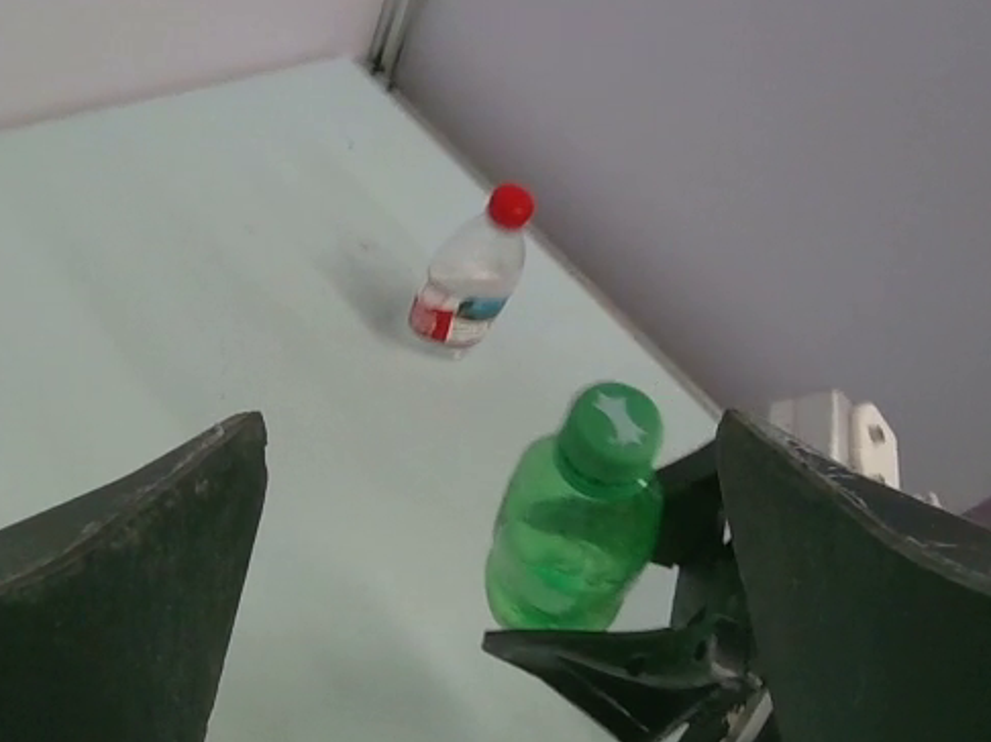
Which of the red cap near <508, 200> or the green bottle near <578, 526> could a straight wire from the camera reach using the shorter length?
the green bottle
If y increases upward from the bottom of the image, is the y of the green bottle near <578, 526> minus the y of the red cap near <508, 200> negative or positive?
negative
